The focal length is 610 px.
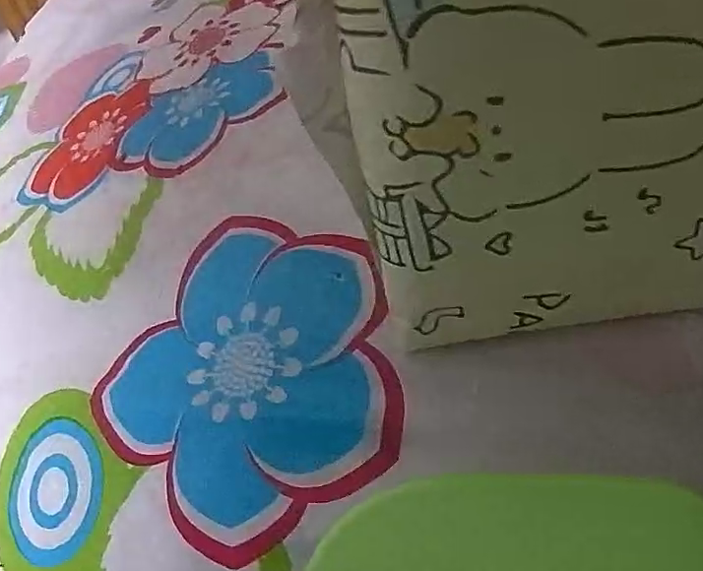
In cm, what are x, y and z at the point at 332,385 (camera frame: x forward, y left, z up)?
(14.4, 0.5, -2.4)

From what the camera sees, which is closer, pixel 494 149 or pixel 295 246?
pixel 494 149

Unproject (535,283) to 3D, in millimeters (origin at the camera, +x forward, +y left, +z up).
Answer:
(118, -36, 1)

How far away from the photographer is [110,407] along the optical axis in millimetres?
156

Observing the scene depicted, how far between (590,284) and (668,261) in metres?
0.02

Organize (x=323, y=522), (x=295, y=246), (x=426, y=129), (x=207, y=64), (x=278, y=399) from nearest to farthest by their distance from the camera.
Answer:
(x=426, y=129) → (x=323, y=522) → (x=278, y=399) → (x=295, y=246) → (x=207, y=64)

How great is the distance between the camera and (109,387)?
0.526 feet

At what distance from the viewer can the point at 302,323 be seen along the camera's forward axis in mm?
156

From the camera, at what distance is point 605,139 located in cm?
8.6

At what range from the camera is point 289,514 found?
0.419 ft

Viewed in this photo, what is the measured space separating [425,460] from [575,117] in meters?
0.08

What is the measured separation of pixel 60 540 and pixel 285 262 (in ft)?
0.32

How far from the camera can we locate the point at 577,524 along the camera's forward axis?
97mm

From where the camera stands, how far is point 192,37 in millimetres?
270

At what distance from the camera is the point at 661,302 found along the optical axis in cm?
12.3

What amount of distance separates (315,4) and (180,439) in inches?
4.26

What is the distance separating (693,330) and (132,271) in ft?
0.53

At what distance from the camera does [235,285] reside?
0.17 metres

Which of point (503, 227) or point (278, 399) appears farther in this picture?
point (278, 399)

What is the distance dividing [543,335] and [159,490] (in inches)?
3.99

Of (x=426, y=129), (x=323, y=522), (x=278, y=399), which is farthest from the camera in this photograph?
(x=278, y=399)

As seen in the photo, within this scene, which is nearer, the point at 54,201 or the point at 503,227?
the point at 503,227

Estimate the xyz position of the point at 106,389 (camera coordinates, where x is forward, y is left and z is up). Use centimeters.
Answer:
(16.0, 7.0, -2.5)
